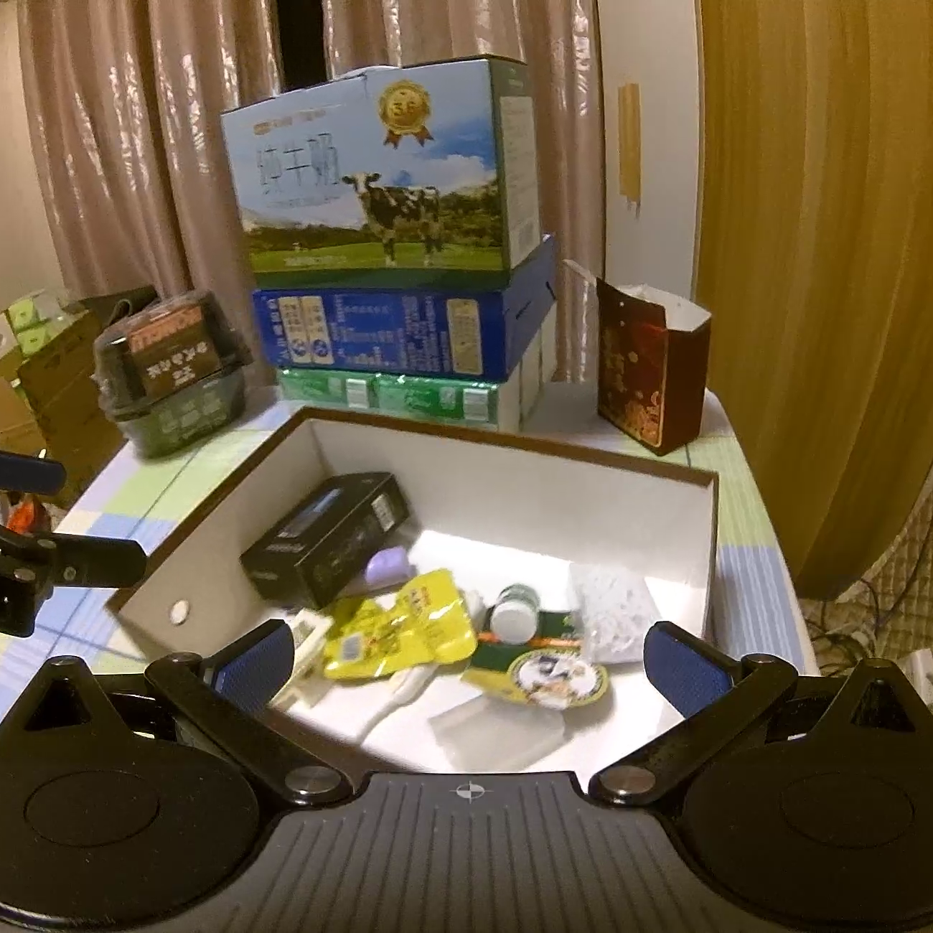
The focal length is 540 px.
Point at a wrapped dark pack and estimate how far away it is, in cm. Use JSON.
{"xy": [176, 374], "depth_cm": 57.0}
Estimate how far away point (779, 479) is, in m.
0.725
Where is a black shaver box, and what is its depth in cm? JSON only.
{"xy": [326, 535], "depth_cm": 39.0}
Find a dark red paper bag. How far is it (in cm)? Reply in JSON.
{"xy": [649, 374], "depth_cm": 49.4}
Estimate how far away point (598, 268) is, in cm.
127.7
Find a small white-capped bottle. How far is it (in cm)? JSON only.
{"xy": [516, 611], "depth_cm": 36.4}
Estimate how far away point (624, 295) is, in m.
0.469
